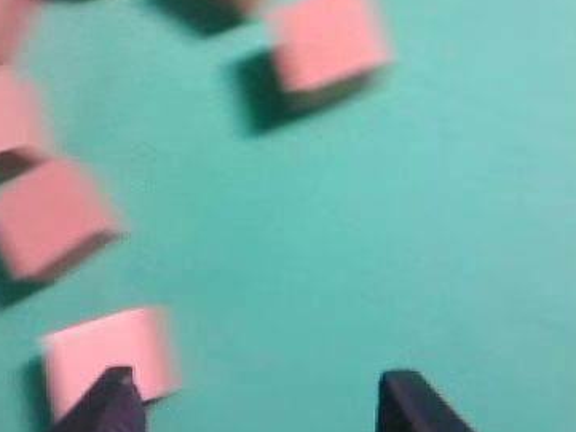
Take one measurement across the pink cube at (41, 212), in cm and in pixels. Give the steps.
Physical span ≈ 3.6 cm
Opposite edges: (20, 178), (75, 266)
Apparent span = sqrt((75 - 20)^2 + (266 - 178)^2) = 104 px
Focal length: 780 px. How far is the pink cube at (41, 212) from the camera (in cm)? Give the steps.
Distance = focal length * physical span / apparent span = 780 * 3.6 / 104 = 27.0 cm
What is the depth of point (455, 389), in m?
0.263
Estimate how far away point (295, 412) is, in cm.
26.9
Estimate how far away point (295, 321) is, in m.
0.273
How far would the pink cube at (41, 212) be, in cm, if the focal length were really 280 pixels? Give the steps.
Distance = focal length * physical span / apparent span = 280 * 3.6 / 104 = 9.7 cm
